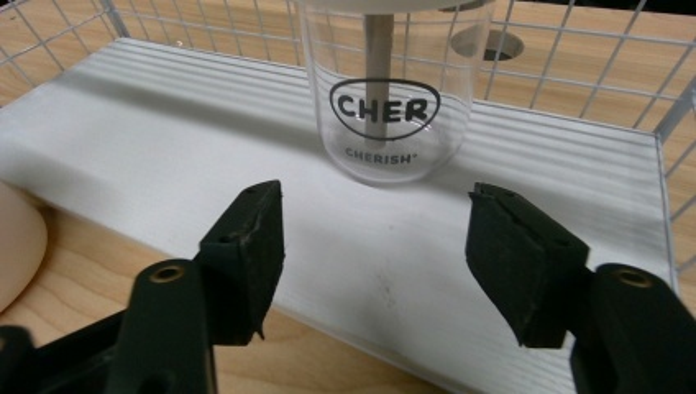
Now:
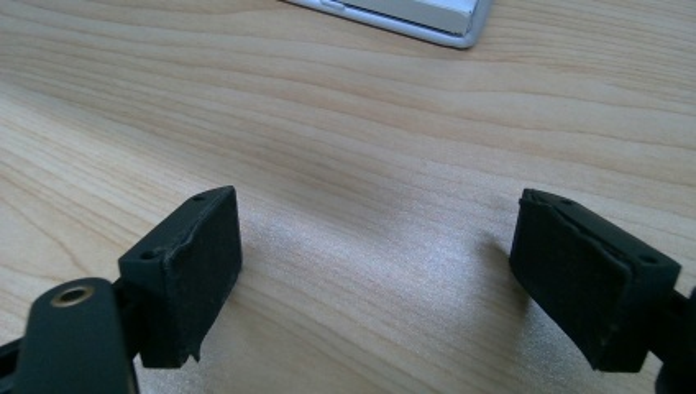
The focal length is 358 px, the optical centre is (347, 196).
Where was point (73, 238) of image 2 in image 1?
out of view
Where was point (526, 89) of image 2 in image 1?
out of view
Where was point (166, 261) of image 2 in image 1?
on the gripper
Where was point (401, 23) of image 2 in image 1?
out of view
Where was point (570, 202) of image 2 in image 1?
on the gripper
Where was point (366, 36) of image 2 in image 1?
out of view
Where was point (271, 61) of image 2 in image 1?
out of view
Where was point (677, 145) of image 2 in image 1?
out of view
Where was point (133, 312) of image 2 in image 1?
on the gripper
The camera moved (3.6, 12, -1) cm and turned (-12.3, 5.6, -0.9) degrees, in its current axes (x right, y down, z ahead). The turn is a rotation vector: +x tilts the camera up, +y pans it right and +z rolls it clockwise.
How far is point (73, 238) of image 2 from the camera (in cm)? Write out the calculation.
Same point in image 1: out of view, so can't triangulate
Estimated depth ≈ 10.5 cm
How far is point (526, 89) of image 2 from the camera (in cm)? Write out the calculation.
Same point in image 1: out of view, so can't triangulate
Estimated depth ≈ 13.4 cm
